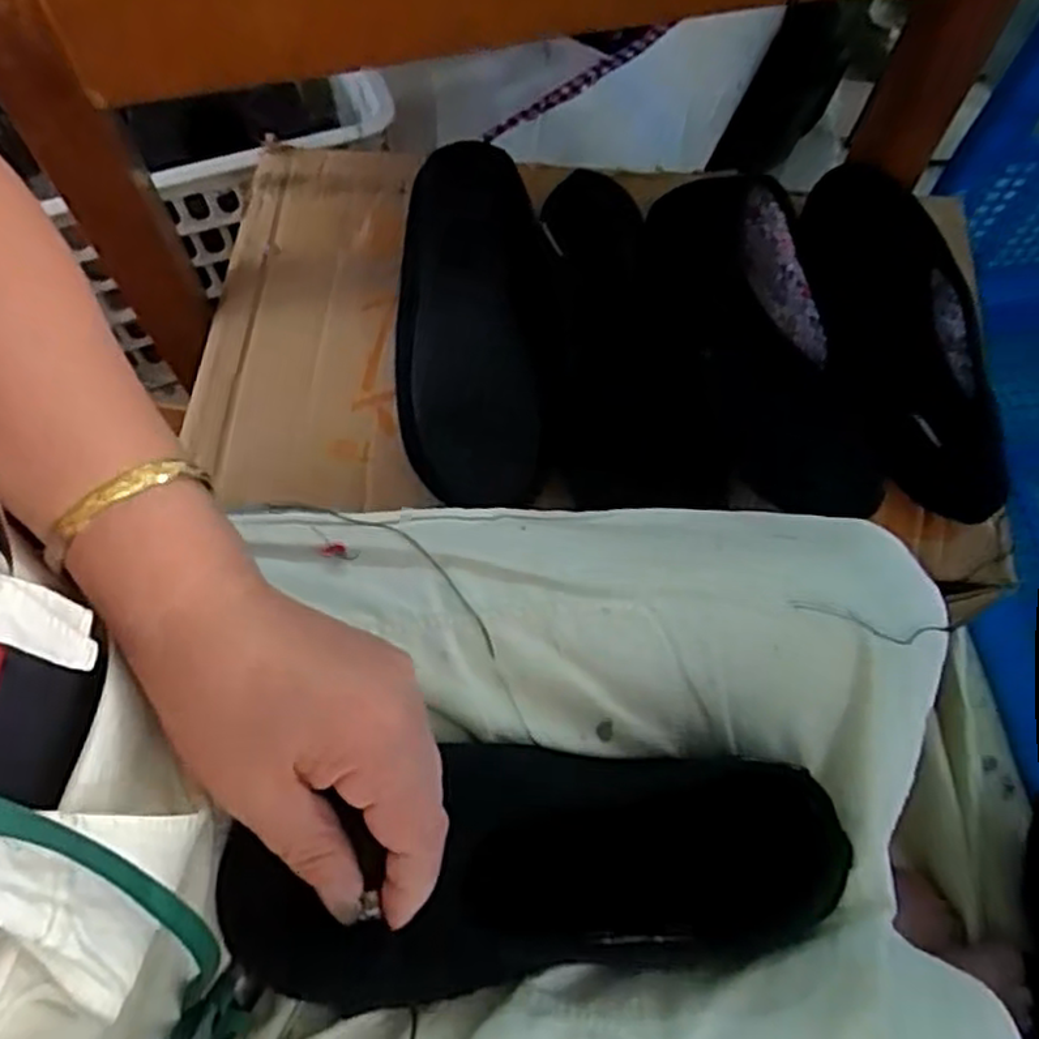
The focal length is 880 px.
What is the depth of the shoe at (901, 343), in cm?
59.3
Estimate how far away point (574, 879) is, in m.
0.31
